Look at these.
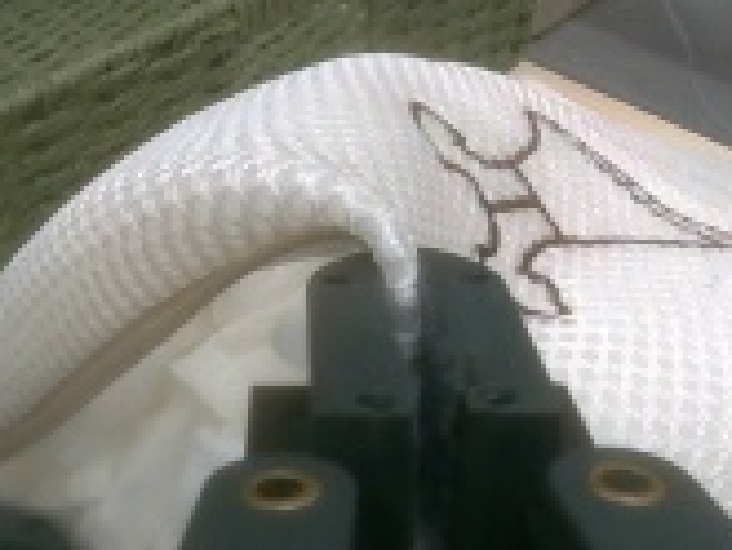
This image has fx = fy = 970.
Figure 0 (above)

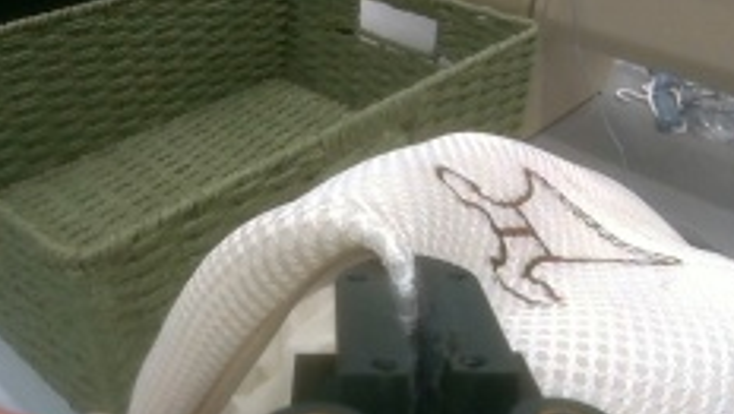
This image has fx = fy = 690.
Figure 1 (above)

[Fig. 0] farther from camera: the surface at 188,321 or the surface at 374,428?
The surface at 188,321
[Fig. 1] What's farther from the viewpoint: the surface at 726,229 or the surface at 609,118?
The surface at 609,118
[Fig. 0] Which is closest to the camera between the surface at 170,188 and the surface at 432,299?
The surface at 432,299
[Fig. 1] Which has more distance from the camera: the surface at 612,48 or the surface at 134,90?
The surface at 612,48
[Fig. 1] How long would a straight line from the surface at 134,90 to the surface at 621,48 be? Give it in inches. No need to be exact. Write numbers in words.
Fifty-one inches
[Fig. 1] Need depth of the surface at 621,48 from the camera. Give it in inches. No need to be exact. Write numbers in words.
Sixty-one inches
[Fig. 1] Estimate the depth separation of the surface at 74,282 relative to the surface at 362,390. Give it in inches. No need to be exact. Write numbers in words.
Seven inches
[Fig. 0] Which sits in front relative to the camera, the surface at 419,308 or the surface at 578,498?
The surface at 578,498
